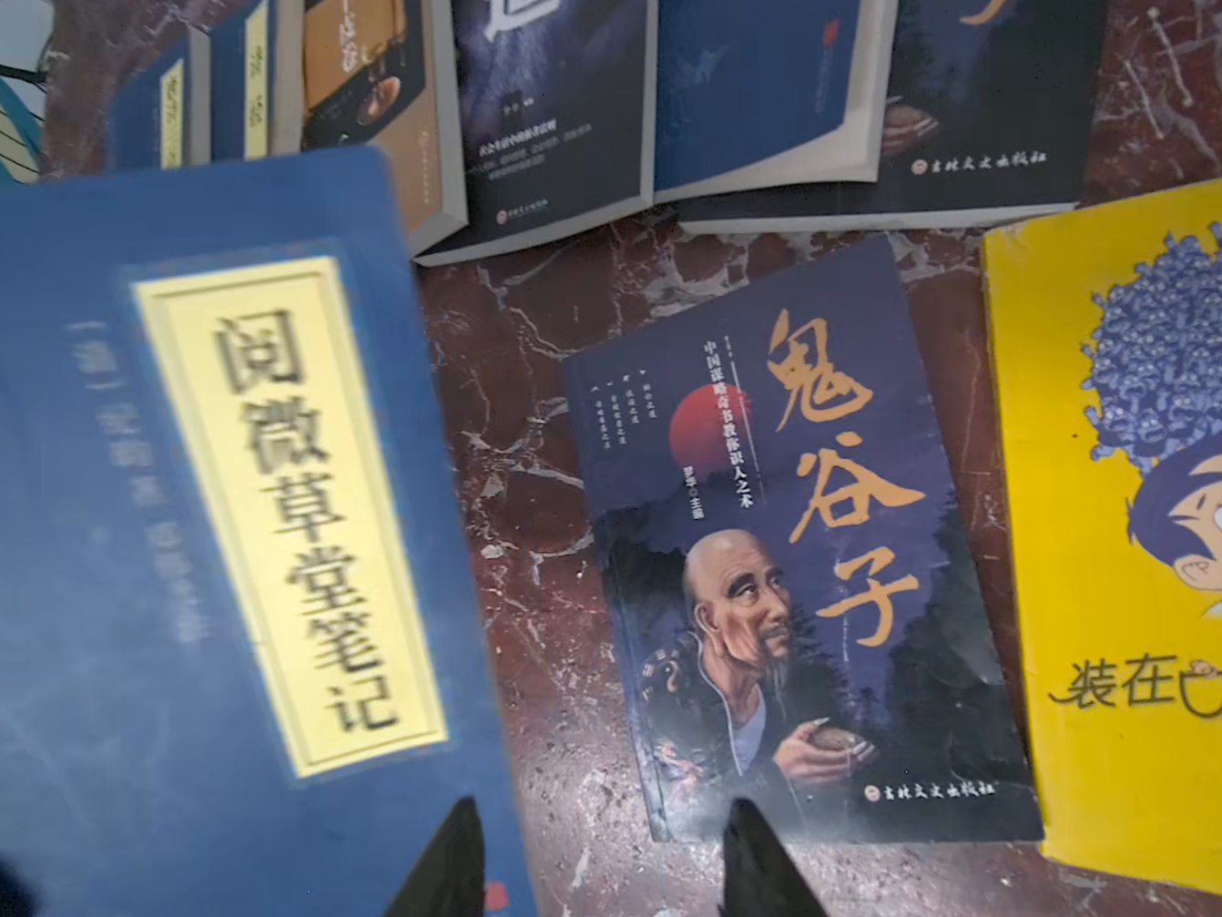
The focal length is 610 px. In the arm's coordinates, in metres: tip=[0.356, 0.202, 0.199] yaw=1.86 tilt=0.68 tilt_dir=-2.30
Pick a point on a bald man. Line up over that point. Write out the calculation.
Bald man: pixel (736, 617)
Where the gripper would land: (765, 655)
Gap right in the image ≈ -0.012 m
Gap up in the image ≈ 0.014 m
Image right, in the arm's axes = (cos(yaw), sin(yaw)) = (cos(1.86), sin(1.86)) = (-0.285, 0.958)
Image up, in the arm's axes = (-sin(yaw), cos(yaw)) = (-0.958, -0.285)
Move = gap right × image right + gap up × image up = -0.012 × (-0.285, 0.958) + 0.014 × (-0.958, -0.285) = (-0.010, -0.015) m
New position = tip + move = (0.356, 0.202) + (-0.010, -0.015) = (0.346, 0.187) m
Distance to move = √((-0.010)² + (-0.015)²) = 0.018 m
Lined up before moving (within 0.02 m)? 0.018 < 0.02, so yes
